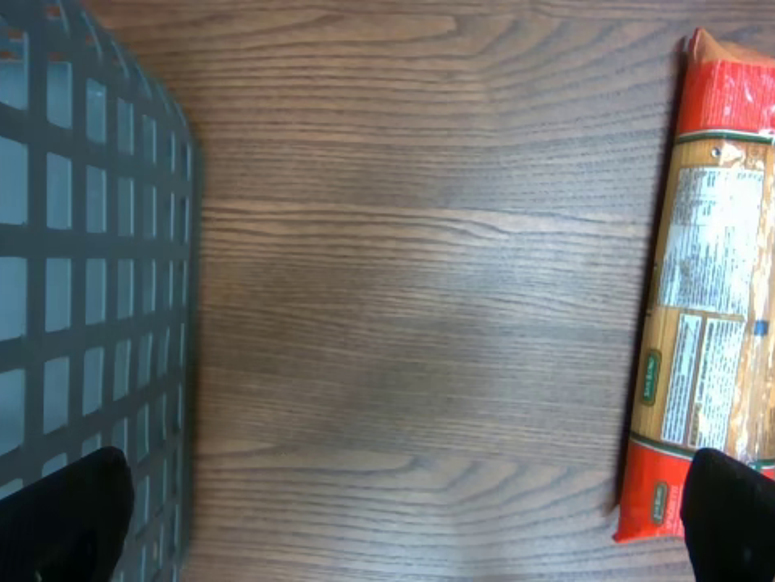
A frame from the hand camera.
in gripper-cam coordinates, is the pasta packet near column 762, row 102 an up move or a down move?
up
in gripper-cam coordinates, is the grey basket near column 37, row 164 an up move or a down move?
up
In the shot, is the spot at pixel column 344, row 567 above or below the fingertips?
below
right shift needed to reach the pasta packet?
yes
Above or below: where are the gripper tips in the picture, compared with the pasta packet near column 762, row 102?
below
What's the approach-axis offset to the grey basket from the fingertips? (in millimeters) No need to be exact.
120 mm
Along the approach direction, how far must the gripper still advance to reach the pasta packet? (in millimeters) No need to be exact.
236 mm
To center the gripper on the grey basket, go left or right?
left
